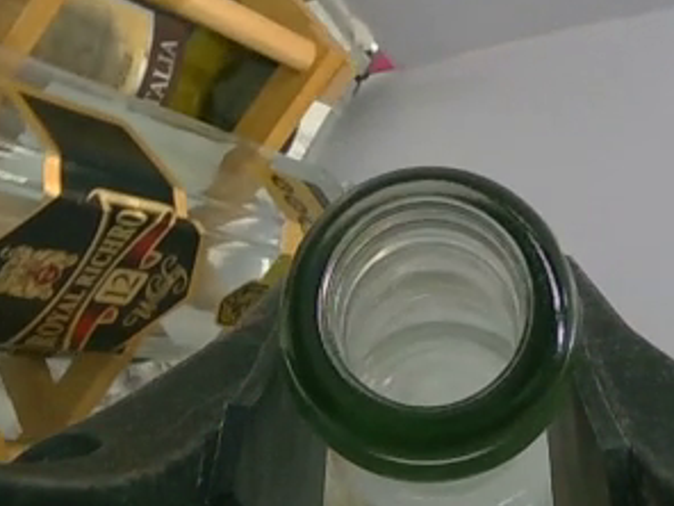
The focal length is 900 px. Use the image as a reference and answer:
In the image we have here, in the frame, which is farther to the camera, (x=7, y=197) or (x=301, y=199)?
(x=301, y=199)

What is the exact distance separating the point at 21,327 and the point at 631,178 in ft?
1.25

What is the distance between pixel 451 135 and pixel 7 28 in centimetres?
42.8

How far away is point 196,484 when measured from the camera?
7.3 cm

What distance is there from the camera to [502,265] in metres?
0.13

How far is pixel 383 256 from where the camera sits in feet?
0.44

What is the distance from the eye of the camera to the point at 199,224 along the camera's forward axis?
27.0 cm

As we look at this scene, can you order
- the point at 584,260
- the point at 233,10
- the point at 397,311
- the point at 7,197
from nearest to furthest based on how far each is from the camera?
1. the point at 397,311
2. the point at 7,197
3. the point at 233,10
4. the point at 584,260

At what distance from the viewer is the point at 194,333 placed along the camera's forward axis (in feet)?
0.98

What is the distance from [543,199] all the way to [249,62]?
0.26 metres

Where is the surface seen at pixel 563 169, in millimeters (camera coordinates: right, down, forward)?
(148, -54, 569)

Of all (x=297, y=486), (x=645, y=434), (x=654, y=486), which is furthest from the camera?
(x=297, y=486)

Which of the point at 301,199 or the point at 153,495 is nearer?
the point at 153,495

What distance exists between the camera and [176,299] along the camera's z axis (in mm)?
282

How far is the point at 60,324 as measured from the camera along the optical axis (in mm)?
267

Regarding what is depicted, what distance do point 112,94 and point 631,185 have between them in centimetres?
34.5

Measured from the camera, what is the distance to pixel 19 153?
0.753 feet

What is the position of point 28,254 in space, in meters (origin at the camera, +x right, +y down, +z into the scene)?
(-0.077, -0.001, 0.243)

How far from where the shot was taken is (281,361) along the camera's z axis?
0.347ft

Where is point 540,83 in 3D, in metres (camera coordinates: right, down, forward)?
(0.150, -0.125, 0.640)

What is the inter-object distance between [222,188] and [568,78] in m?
0.41

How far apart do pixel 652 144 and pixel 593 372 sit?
0.48 meters

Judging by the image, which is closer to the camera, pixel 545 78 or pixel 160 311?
pixel 160 311
